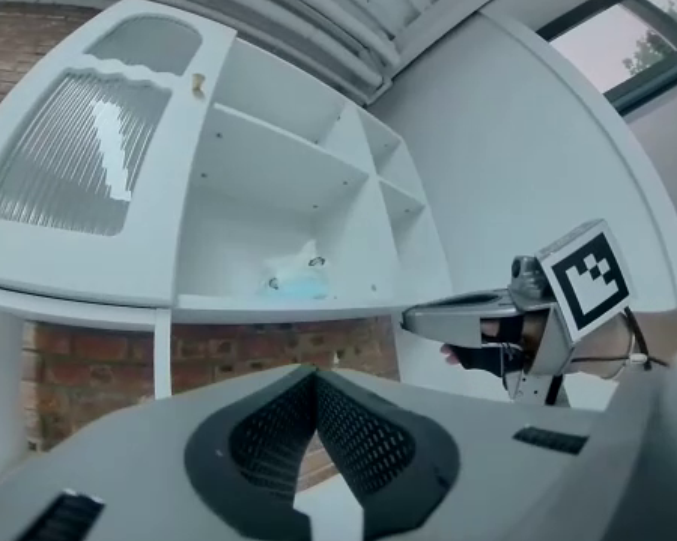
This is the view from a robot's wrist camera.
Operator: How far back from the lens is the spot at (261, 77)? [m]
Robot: 0.475 m.
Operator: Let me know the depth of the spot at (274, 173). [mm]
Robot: 473 mm.
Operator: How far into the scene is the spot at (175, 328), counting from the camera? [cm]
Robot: 42.3 cm.
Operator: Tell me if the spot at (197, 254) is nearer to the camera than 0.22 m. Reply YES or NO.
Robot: NO.
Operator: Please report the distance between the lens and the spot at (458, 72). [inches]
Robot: 35.7 in.
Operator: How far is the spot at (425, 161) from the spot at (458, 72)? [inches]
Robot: 22.1 in.
